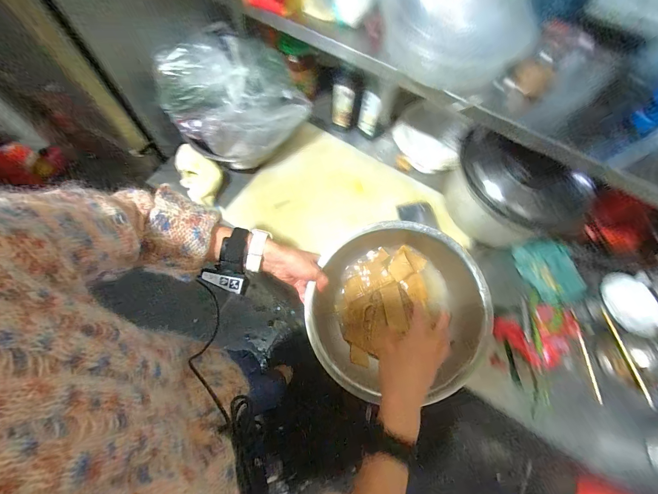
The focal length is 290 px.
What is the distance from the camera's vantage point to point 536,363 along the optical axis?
0.631 meters

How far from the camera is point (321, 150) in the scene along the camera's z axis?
2.828ft

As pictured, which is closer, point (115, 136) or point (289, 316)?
point (115, 136)

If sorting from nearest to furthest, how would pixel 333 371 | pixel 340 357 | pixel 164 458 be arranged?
pixel 164 458 → pixel 333 371 → pixel 340 357

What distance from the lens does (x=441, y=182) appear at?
2.714ft

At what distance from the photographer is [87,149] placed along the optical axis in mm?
844

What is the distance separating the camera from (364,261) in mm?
547

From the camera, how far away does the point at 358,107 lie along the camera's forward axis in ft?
2.666

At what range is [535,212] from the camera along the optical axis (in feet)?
2.043

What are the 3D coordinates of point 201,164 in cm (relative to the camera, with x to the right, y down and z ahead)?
(-33.3, -21.6, 76.7)

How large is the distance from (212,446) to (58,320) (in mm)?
250

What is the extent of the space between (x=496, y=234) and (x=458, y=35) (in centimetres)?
44.9

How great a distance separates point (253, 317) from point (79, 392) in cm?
121.1

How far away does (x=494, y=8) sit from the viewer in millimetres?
606

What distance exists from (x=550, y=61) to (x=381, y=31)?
1.071 feet

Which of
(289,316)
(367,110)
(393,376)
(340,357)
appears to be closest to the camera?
(393,376)

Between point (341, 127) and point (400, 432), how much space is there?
2.568ft

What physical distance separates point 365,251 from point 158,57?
0.639m

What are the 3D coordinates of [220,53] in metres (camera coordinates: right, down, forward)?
(-0.250, -0.446, 0.678)

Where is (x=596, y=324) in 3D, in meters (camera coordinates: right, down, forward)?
(0.630, 0.183, 0.691)

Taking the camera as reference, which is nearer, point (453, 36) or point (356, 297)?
point (356, 297)

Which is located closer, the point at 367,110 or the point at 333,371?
the point at 333,371

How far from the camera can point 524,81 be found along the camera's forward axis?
0.559 metres
